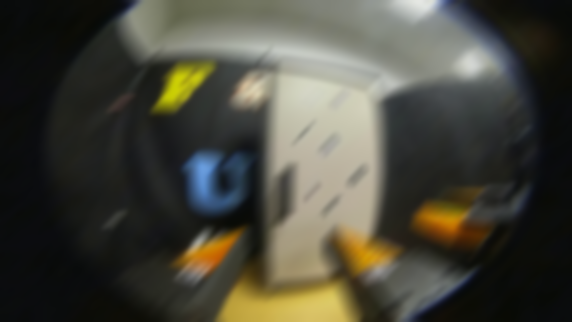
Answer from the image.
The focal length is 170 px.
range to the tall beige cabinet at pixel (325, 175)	446 mm
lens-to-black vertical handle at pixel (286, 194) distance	399 mm
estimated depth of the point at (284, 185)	401 mm
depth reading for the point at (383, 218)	1150 mm
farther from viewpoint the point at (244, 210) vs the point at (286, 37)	the point at (286, 37)
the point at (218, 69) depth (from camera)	780 mm
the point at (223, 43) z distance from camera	821 mm
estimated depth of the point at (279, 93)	432 mm
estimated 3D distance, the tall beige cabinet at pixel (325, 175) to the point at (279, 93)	295 mm
